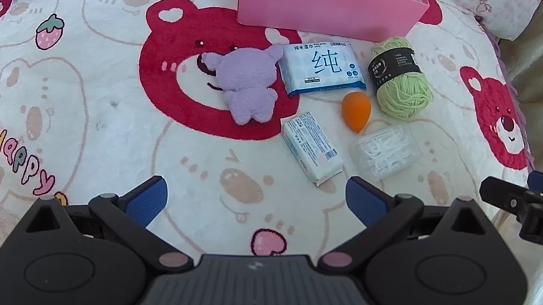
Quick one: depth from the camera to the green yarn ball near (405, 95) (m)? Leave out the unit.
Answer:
0.326
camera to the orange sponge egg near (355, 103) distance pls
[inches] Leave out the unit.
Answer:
13.6
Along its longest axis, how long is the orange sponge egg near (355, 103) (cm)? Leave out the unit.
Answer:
5.4
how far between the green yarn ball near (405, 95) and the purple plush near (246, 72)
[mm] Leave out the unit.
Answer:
210
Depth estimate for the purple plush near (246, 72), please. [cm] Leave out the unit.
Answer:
34.0
